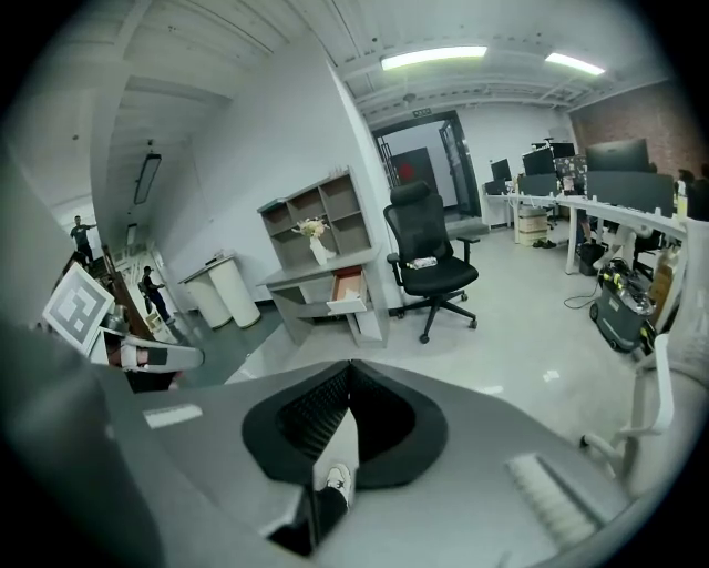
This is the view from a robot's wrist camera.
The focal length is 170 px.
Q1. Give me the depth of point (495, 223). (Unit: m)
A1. The range from the camera to point (495, 223) is 2.823m.

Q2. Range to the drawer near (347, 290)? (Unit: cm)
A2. The distance between the lens and the drawer near (347, 290) is 101.4cm.

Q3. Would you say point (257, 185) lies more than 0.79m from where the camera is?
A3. Yep.

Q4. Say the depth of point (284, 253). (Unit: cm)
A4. The camera sees point (284, 253) at a depth of 155.6cm.

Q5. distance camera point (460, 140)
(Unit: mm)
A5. Measured from the camera, point (460, 140) is 2434mm away.

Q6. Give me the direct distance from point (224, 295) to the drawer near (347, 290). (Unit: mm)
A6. Point (224, 295) and the drawer near (347, 290) are 1385mm apart.

